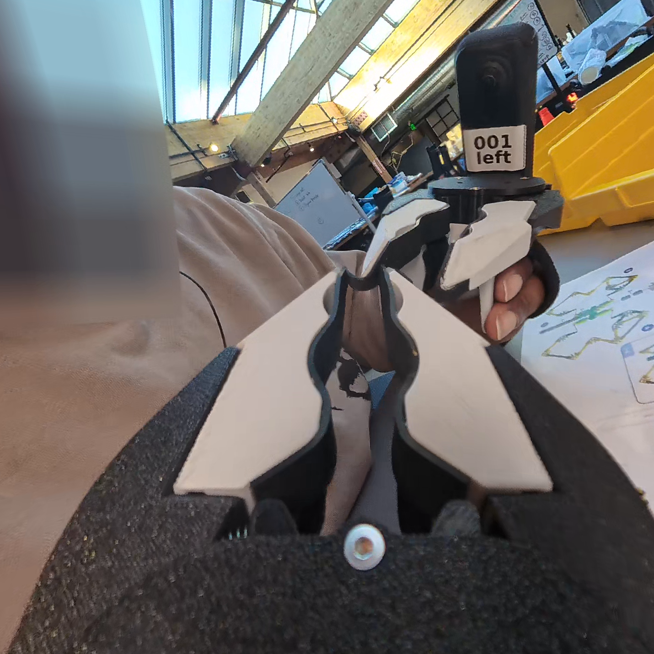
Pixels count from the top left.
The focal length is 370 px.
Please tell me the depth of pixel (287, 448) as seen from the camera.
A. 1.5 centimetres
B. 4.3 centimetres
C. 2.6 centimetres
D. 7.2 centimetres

D. 7.2 centimetres

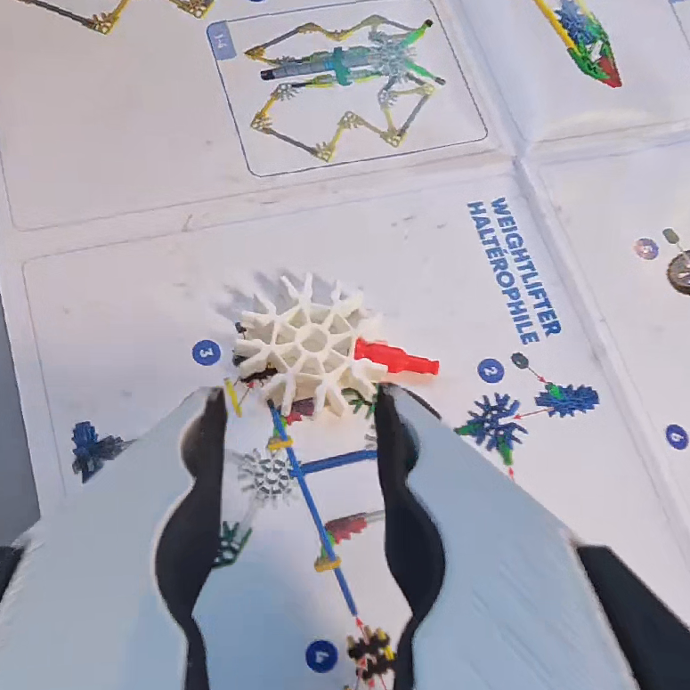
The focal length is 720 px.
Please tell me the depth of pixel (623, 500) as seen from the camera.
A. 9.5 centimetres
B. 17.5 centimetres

B. 17.5 centimetres

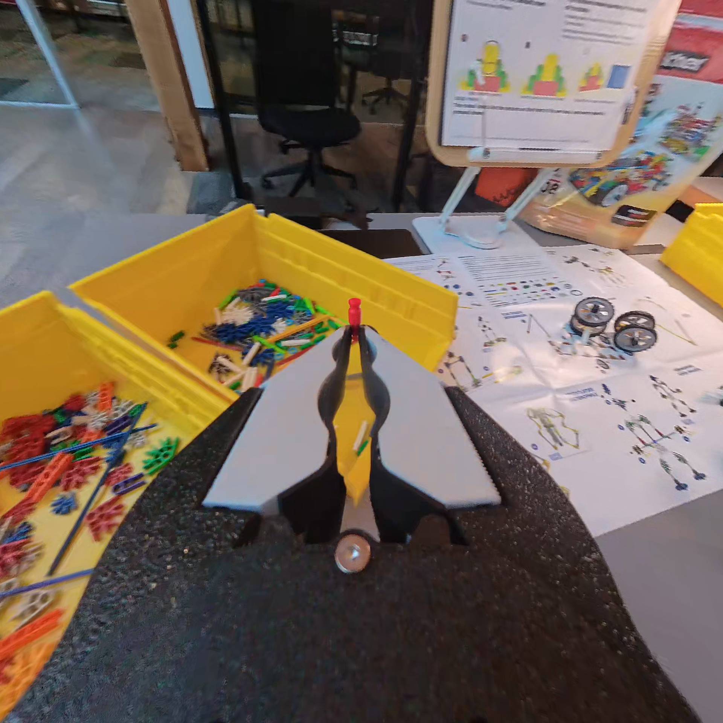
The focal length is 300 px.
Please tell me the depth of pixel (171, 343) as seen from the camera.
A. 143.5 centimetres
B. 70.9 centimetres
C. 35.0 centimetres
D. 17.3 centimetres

C. 35.0 centimetres

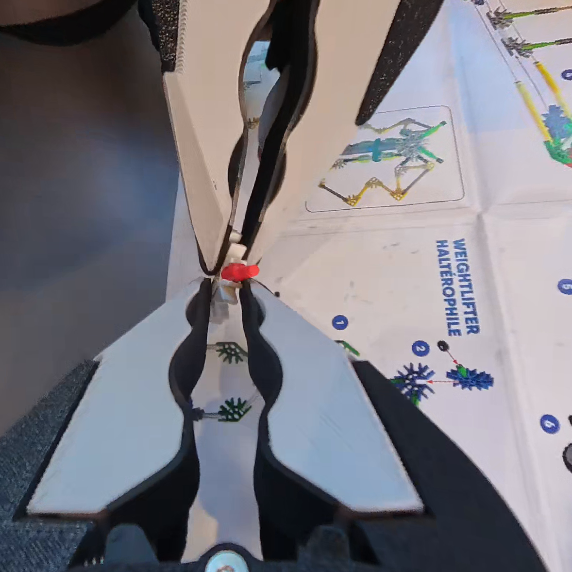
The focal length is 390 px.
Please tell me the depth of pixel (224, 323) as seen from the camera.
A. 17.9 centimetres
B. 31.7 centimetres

A. 17.9 centimetres

